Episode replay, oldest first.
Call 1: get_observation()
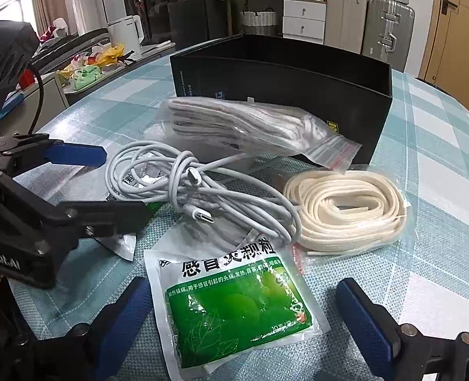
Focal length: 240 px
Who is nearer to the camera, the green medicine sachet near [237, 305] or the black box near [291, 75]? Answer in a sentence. The green medicine sachet is the nearer one.
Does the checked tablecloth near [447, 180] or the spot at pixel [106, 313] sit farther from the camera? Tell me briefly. the checked tablecloth near [447, 180]
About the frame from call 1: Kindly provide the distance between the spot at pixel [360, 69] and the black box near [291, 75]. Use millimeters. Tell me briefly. Roughly 118 mm.
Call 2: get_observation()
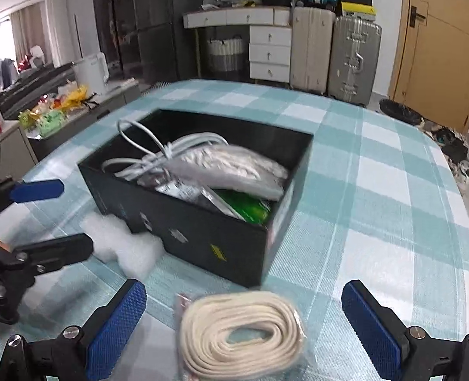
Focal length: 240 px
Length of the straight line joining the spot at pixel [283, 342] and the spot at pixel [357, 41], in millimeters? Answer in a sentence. They're about 1803 mm apart.
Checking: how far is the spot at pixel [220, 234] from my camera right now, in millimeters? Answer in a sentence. The depth is 137 mm.
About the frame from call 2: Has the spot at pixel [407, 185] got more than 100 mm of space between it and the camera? yes
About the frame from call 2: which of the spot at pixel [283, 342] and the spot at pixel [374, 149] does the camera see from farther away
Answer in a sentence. The spot at pixel [374, 149], it's more distant.
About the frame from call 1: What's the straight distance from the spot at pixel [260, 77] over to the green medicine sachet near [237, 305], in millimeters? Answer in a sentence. It's about 142 mm.
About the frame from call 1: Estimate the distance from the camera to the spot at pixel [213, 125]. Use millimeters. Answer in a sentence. I'd say 128 mm.
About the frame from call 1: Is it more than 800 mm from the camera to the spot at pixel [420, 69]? yes
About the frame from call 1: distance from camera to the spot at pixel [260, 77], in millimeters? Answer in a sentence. I'd estimate 153 mm.
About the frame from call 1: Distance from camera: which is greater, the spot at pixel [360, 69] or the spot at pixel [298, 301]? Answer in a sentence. The spot at pixel [360, 69] is further away.
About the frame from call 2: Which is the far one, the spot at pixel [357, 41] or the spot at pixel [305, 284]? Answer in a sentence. The spot at pixel [357, 41] sits farther back.
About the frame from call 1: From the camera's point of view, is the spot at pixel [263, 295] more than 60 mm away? yes
